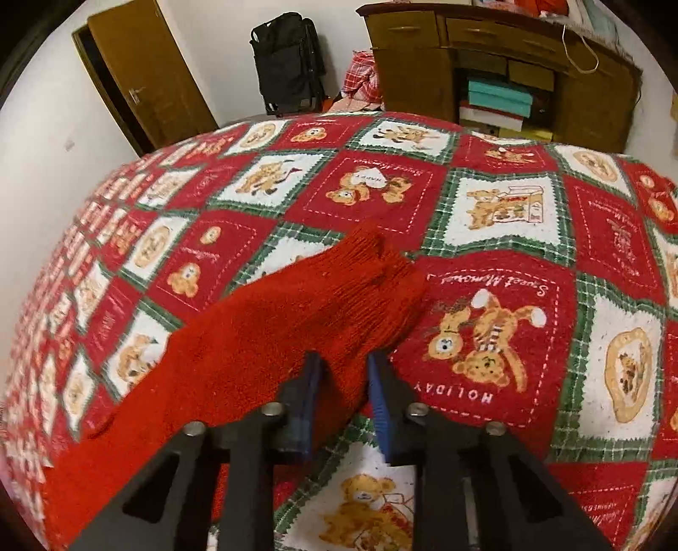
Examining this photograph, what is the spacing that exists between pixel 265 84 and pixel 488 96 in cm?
152.3

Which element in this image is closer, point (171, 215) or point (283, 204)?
point (283, 204)

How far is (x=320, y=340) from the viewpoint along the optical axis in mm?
127

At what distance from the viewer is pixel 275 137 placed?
0.283 metres

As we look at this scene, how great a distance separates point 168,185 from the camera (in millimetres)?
305

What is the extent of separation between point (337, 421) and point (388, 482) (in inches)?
1.47

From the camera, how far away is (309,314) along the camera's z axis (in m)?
0.131

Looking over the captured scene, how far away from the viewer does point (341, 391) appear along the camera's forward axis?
0.365 feet

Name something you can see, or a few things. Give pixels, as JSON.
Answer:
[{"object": "black bag", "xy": [288, 55]}, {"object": "wooden door", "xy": [144, 71]}, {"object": "wooden cabinet", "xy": [487, 64]}]

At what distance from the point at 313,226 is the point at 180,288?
0.117 metres

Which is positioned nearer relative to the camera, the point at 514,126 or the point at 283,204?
the point at 283,204

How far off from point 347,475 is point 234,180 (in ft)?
0.898

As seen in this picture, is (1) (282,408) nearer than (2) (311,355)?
Yes

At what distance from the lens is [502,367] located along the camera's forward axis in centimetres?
10.1

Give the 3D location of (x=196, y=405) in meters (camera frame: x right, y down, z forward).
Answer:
(-0.081, 0.064, 0.120)

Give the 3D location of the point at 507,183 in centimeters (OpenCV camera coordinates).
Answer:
(14.0, -9.1, 17.3)

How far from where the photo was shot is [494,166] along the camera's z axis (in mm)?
191

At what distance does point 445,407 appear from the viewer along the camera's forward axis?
4.09 inches
